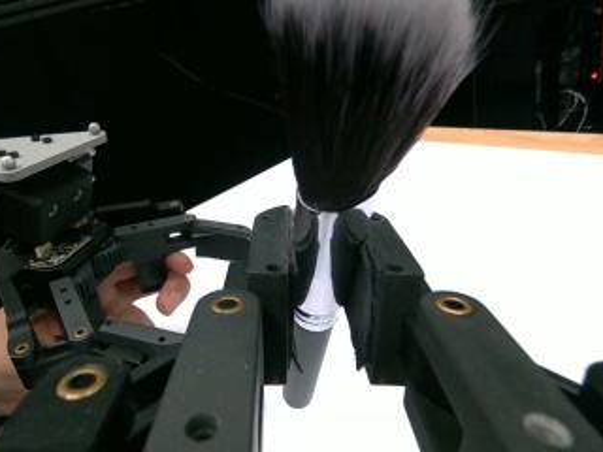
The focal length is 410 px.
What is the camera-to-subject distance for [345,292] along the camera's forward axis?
0.317ft

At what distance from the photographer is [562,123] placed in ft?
5.73

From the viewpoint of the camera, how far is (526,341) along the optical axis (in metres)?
0.23

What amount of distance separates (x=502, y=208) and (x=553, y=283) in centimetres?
10.6

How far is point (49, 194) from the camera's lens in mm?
195

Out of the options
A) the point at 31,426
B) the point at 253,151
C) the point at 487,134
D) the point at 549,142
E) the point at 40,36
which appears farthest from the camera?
the point at 253,151

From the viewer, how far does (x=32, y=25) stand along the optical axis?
86.2cm

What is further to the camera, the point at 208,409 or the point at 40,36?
the point at 40,36

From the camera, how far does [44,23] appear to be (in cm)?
87.5

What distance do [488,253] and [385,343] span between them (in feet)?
0.84

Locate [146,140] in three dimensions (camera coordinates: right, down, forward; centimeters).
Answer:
(-42.2, -23.2, 108.8)

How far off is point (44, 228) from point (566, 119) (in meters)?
2.02

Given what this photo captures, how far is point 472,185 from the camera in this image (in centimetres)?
40.5

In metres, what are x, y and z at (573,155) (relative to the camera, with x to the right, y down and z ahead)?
(0.259, -0.067, 0.400)

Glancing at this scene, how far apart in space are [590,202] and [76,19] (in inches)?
41.54

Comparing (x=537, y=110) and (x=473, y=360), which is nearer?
(x=473, y=360)

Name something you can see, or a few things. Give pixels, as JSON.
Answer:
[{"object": "brush", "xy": [368, 93]}]

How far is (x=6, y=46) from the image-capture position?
2.756 ft
